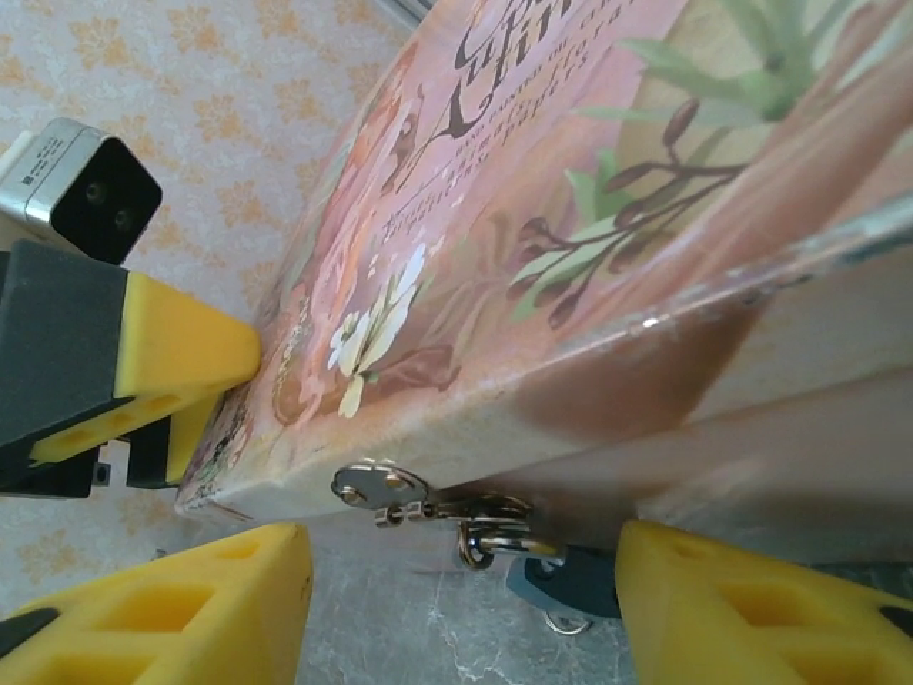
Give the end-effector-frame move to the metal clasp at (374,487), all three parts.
left by 14 millimetres, up by 14 millimetres and back by 1 millimetre
